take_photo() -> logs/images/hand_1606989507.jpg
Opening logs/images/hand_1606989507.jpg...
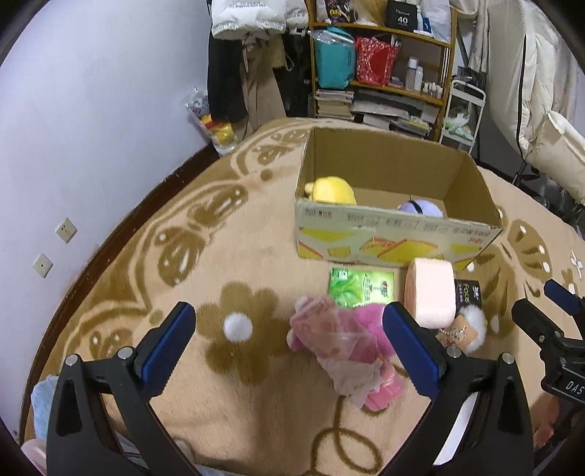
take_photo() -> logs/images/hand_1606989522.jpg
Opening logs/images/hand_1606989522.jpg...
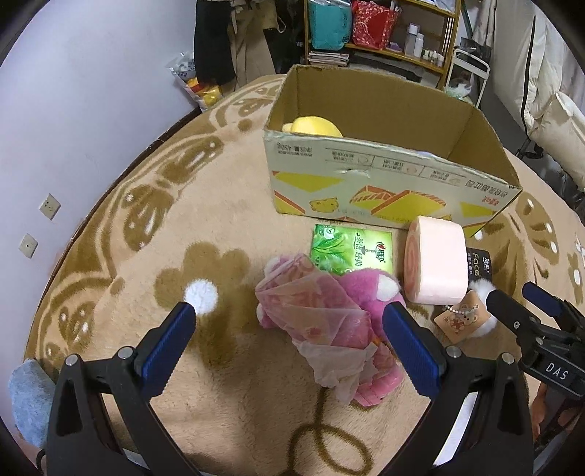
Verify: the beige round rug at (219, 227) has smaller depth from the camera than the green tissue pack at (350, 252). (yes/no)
No.
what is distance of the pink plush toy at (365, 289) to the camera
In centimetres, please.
Approximately 14.9 cm.
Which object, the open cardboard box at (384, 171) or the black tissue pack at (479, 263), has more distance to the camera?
The black tissue pack.
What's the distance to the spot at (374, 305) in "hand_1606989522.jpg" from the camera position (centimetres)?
Approximately 14.9 cm.
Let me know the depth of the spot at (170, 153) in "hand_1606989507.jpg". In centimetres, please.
Approximately 105.5 cm.
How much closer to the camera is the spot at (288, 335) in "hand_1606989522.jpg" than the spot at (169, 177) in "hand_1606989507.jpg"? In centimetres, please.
92.2 cm.
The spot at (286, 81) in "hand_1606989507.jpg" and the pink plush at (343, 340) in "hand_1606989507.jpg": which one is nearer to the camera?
The pink plush at (343, 340) in "hand_1606989507.jpg".
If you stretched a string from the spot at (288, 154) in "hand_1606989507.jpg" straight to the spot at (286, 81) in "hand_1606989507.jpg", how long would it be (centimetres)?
Approximately 87.9 cm.
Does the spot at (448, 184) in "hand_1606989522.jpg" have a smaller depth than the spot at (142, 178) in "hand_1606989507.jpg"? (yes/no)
Yes.
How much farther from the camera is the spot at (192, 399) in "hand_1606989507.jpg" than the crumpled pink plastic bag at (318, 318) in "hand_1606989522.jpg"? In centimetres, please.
5.1 cm.
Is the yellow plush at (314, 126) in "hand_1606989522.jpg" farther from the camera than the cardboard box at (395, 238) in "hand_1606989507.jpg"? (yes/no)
No.
